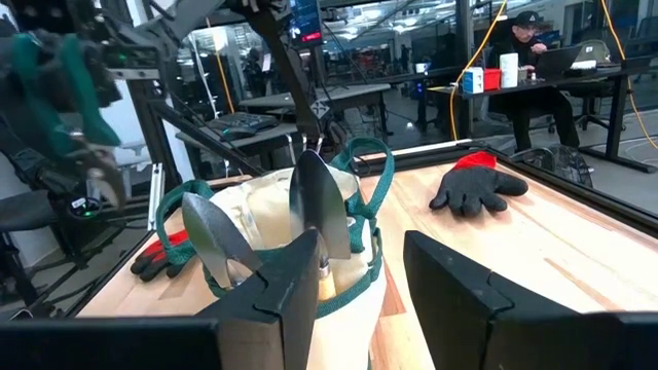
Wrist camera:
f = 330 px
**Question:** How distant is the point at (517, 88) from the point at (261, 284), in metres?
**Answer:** 2.802

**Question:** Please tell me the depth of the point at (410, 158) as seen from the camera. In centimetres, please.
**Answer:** 83.1

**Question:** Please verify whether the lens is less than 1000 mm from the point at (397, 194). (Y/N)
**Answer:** Y.

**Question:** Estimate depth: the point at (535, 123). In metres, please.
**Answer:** 3.457

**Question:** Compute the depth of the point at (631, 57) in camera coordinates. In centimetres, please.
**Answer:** 314.0

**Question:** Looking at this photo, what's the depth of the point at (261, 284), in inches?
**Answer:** 2.7

